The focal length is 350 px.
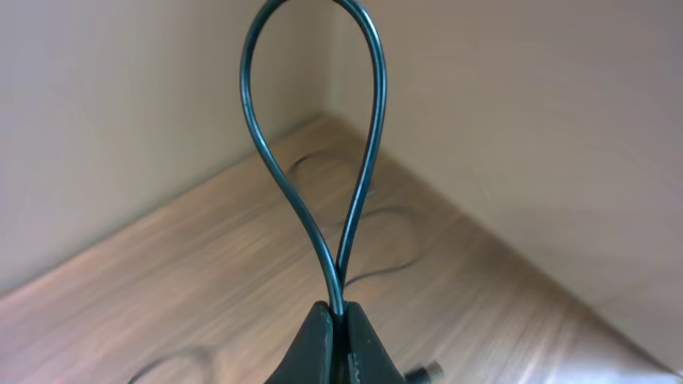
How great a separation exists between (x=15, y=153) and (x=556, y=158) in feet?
2.419

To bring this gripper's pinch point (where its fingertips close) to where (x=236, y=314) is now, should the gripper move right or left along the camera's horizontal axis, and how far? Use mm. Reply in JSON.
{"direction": "left", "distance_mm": 158}

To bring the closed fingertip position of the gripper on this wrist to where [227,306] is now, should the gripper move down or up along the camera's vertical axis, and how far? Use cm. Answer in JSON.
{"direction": "down", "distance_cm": 14.7}

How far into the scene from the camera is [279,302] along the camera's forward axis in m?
0.552

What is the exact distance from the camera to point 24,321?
1.663 feet

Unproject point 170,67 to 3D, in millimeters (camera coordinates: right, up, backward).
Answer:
(-246, 181, -504)

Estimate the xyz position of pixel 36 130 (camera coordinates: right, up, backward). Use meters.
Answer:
(-0.379, 0.076, -0.431)

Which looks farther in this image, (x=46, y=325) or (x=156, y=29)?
(x=46, y=325)

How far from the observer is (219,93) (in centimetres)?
59.4

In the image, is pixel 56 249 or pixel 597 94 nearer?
pixel 597 94

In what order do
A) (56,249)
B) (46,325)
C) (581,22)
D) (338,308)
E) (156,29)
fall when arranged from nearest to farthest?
(338,308) < (581,22) < (156,29) < (46,325) < (56,249)

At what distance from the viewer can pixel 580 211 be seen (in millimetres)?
526

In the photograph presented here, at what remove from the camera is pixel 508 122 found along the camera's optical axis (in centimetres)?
54.1

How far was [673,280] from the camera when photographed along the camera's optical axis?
0.478 meters

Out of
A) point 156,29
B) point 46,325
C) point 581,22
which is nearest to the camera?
point 581,22

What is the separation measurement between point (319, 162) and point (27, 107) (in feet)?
1.535

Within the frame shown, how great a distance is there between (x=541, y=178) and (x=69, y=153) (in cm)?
70.0

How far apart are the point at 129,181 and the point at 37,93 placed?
0.196 meters

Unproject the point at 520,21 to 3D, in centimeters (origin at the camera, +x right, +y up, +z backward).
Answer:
(24.6, 22.8, -46.2)

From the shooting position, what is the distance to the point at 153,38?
46.2cm

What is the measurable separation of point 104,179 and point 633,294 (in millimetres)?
842

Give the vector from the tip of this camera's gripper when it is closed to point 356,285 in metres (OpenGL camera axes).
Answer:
(0.032, -0.123, -0.485)

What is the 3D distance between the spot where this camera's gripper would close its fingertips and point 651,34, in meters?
0.488

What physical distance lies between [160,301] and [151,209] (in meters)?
0.182

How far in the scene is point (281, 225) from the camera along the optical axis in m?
0.639

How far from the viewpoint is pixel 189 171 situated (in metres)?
0.655

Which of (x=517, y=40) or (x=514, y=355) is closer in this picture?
(x=517, y=40)
